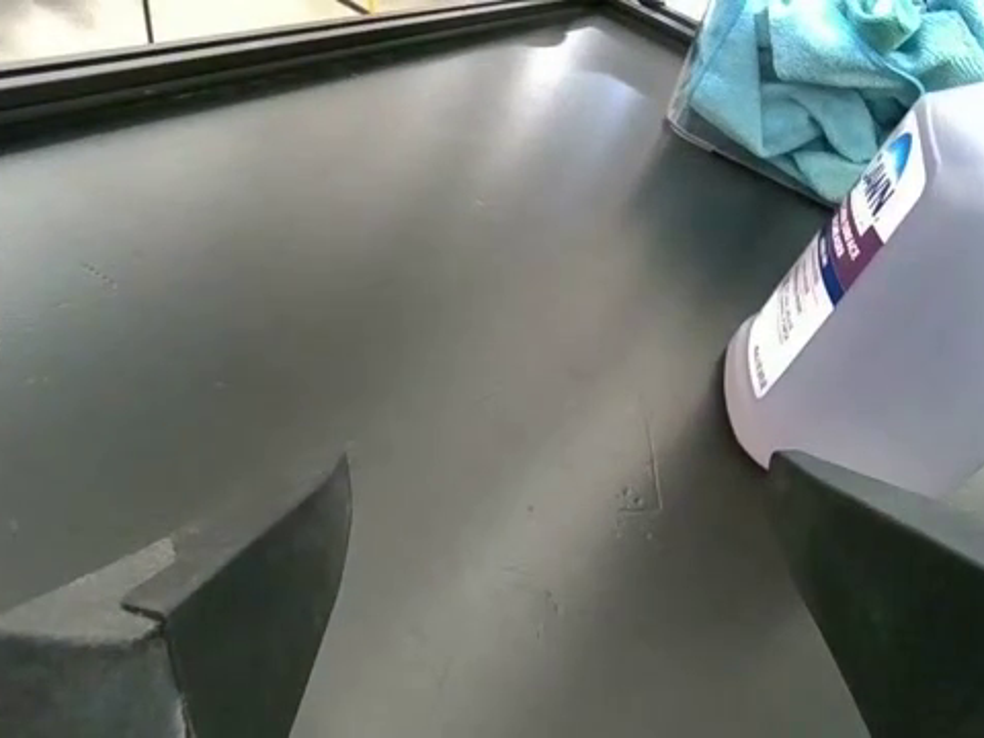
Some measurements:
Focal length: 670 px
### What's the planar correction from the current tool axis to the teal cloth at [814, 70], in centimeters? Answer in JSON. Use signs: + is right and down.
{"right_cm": 18, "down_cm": -9}

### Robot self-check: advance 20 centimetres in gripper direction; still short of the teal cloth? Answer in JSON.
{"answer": true}

